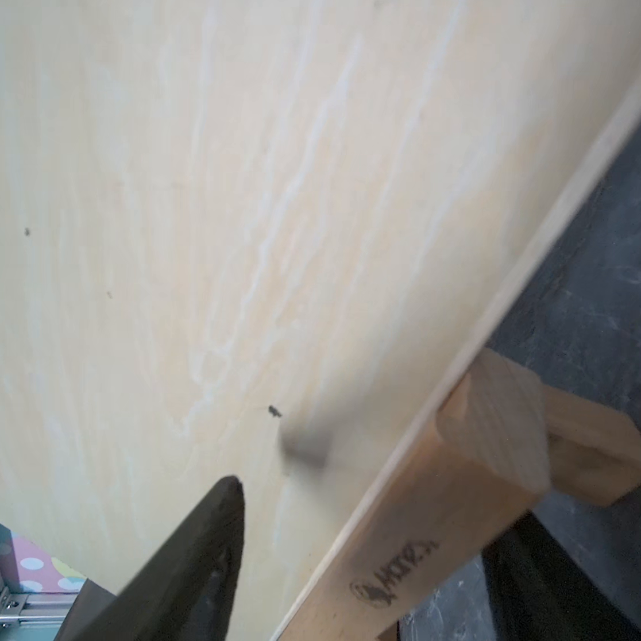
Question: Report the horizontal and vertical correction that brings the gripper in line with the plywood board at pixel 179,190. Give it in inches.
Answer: 1.3 inches left / 2.8 inches up

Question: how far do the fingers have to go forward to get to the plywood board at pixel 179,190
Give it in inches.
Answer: 0.2 inches

